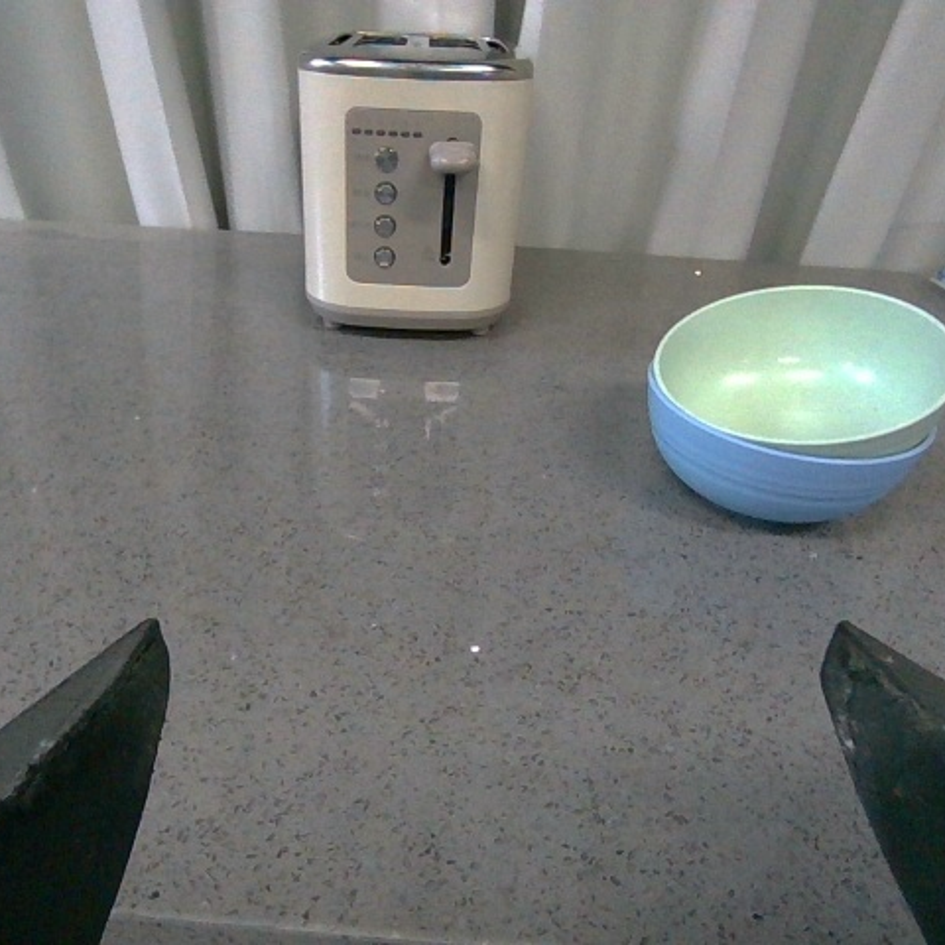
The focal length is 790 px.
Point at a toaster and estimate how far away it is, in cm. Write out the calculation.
Position in the image: (412, 117)
Opposite edges: (303, 177), (519, 185)
Size in pixels = √((519 - 303)² + (185 - 177)²) = 216 px
True size ≈ 14.7 cm
Distance from the camera = focal length · true size / size in pixels = 790 · 14.7 / 216 = 53.8 cm
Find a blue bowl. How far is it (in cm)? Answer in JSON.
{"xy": [745, 477], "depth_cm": 36.4}
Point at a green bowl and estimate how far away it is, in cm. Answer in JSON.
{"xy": [802, 369], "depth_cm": 43.9}
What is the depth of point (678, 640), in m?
0.322
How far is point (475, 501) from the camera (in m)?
0.404
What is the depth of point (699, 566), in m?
0.364
